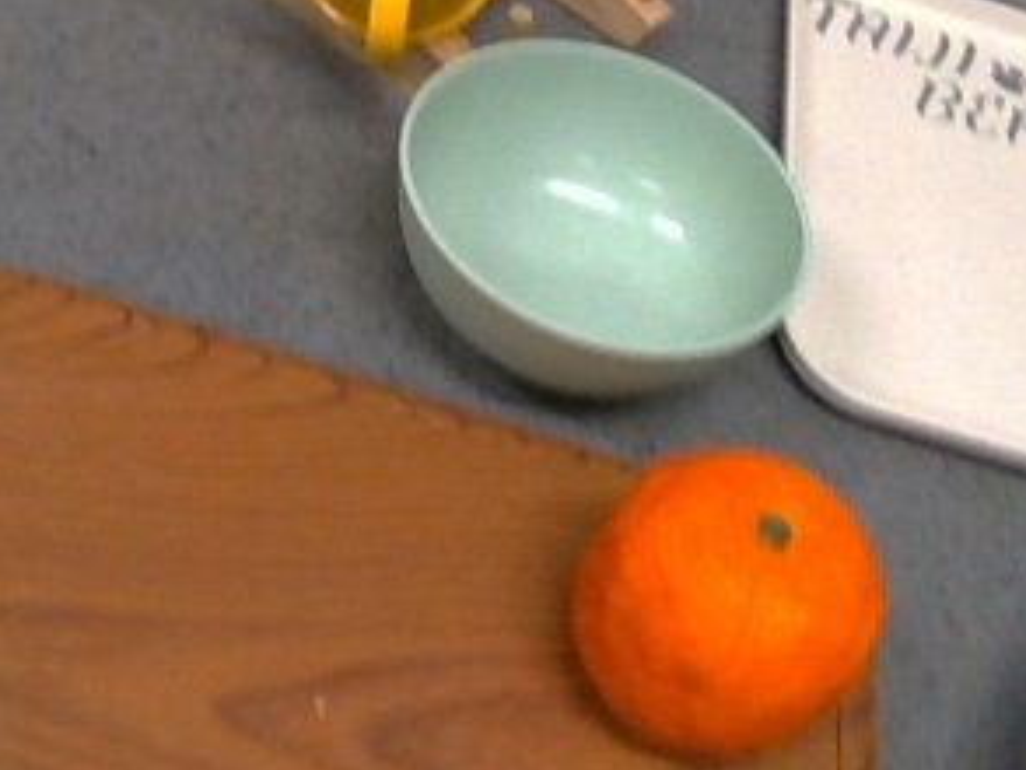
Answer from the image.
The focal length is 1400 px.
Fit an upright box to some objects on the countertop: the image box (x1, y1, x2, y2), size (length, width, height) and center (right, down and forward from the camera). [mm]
1. light green bowl: [399, 38, 809, 396]; [138, 131, 56]; [24, -46, 471] mm

